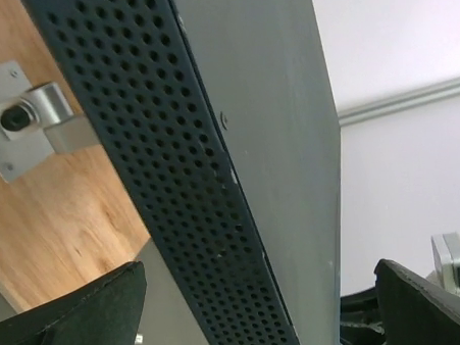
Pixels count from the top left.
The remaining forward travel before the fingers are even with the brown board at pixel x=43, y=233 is 0.172 m.
